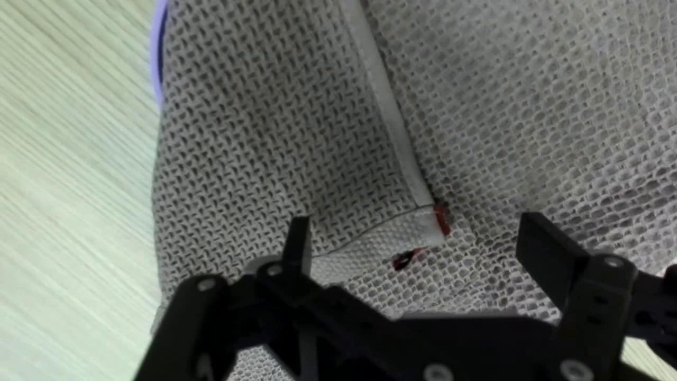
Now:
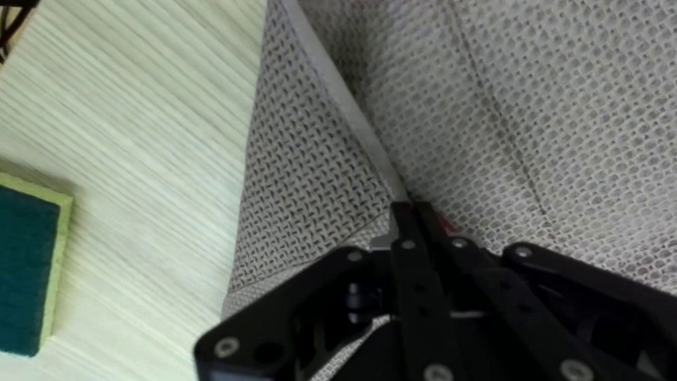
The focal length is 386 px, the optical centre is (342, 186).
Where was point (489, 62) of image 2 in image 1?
out of view
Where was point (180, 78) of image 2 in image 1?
out of view
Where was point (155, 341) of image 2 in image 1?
[23, 268]
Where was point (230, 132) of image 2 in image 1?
[64, 42]
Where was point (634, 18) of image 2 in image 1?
out of view
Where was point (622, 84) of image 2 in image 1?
out of view
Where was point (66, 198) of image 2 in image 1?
out of view
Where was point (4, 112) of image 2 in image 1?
out of view
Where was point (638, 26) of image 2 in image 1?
out of view
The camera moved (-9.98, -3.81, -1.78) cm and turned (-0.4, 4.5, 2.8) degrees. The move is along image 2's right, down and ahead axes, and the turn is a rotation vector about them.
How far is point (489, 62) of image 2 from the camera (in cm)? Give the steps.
In image 1: out of view, so can't triangulate
Depth ≈ 15.5 cm
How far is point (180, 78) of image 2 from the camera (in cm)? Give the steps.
In image 1: out of view, so can't triangulate
Depth ≈ 18.9 cm
